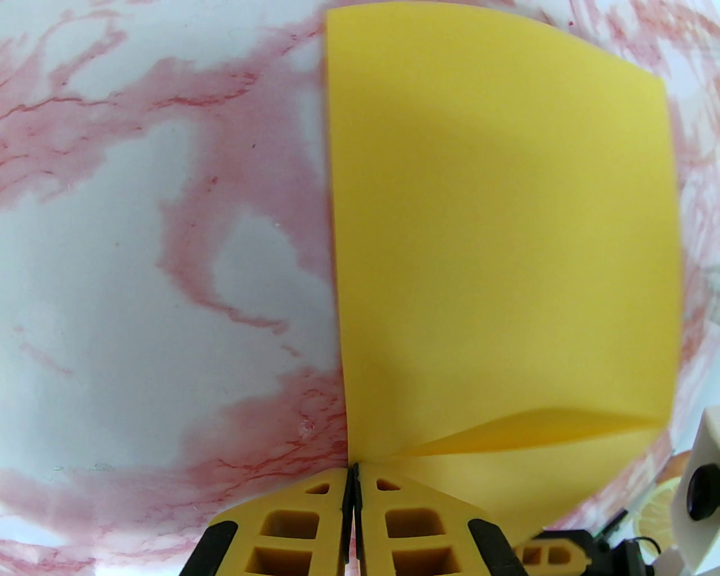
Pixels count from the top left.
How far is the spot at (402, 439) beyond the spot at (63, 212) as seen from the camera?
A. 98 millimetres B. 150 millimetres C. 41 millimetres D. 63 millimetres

C

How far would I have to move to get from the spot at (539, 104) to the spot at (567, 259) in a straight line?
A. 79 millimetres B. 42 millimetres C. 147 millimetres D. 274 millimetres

B

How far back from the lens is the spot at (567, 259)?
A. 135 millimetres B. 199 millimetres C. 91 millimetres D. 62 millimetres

C

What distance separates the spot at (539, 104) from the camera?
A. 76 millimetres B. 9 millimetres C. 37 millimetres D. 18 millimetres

A

